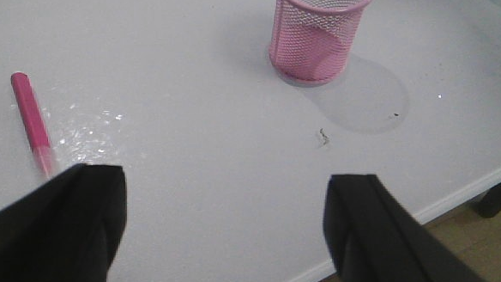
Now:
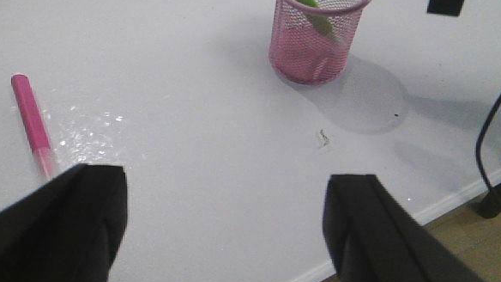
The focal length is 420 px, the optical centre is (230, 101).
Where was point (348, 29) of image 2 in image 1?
[349, 29]
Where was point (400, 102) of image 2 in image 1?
[400, 102]
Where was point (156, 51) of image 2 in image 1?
[156, 49]
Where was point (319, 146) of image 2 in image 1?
[319, 145]
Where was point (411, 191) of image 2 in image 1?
[411, 190]
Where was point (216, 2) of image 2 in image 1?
[216, 1]
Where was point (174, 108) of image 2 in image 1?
[174, 107]
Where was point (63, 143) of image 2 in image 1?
[62, 141]
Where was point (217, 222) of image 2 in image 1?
[217, 221]
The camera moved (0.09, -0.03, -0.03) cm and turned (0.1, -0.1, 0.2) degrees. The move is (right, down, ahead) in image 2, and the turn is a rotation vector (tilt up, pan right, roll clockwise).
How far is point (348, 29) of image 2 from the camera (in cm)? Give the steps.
Match in image 1: (349, 29)
Lens distortion: small
Corrected for the turn = (349, 29) rotated by (-0.1, 0.1, -0.2) degrees = (350, 29)
Shift in x = 350 - 348 = 2 px, too small to triangulate
Depth by eye ≈ 36.9 cm
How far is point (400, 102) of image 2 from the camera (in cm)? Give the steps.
Match in image 1: (400, 102)
Lens distortion: small
Corrected for the turn = (400, 102) rotated by (-0.1, 0.1, -0.2) degrees = (401, 102)
Shift in x = 401 - 400 = 1 px, too small to triangulate
Depth by eye ≈ 41.2 cm
